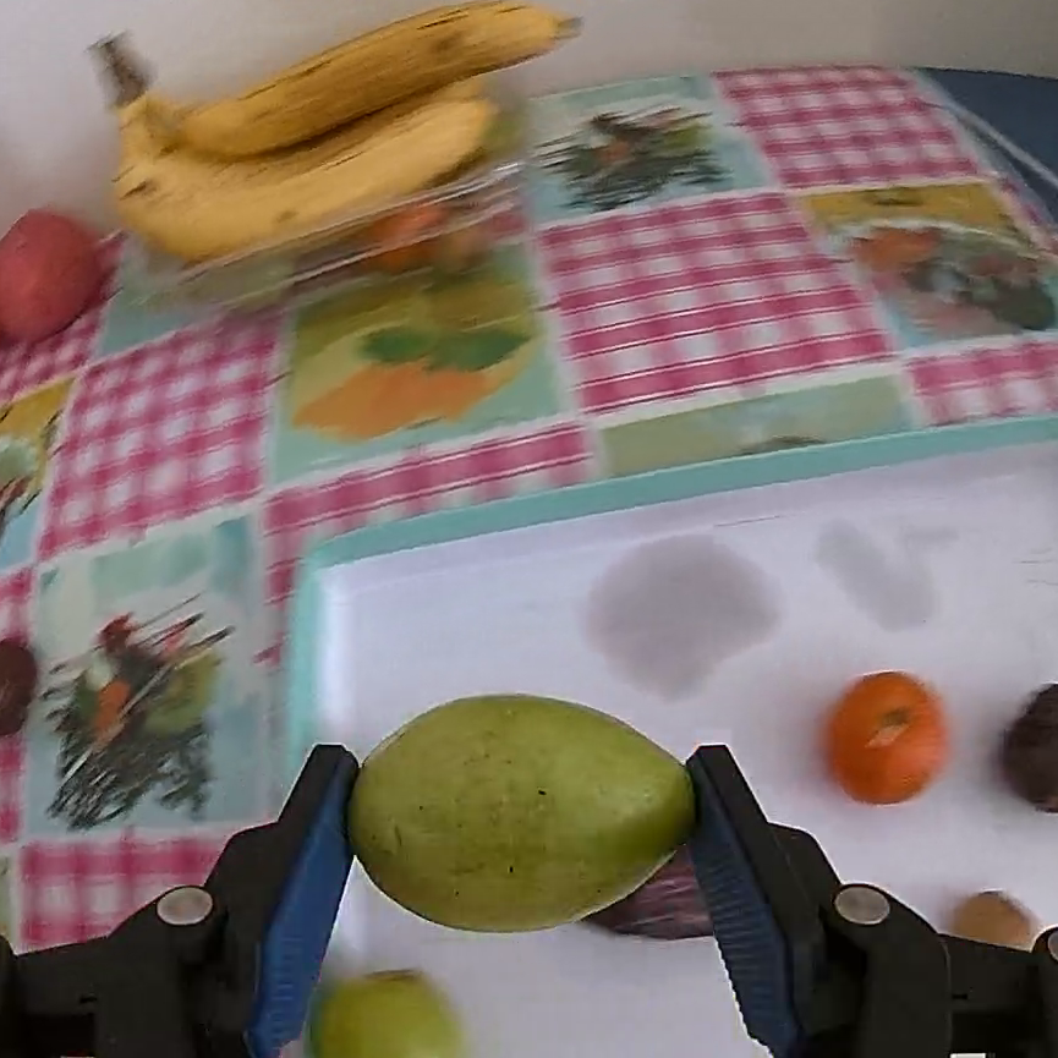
How long is the green fruit near (500, 813)? Use a full sentence.
Physically, the green fruit near (500, 813) is about 1.9 inches in length.

